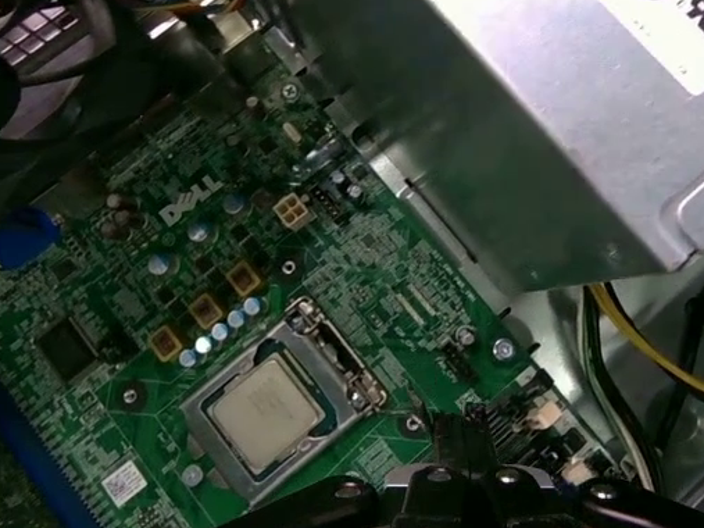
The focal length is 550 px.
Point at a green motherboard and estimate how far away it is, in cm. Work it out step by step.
Location: (245, 268)
Edge pixels: (78, 490), (433, 243)
Size in the image = √((433 − 78)² + (490 − 243)²) = 432 px
Real size ≈ 15.9 cm
Distance from the camera = focal length × real size ÷ size in the image = 550 × 15.9 ÷ 432 = 20.2 cm
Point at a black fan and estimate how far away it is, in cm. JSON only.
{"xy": [50, 114], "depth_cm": 16.1}
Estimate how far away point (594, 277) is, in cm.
10.3
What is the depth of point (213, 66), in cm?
19.6
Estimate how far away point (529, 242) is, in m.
0.127
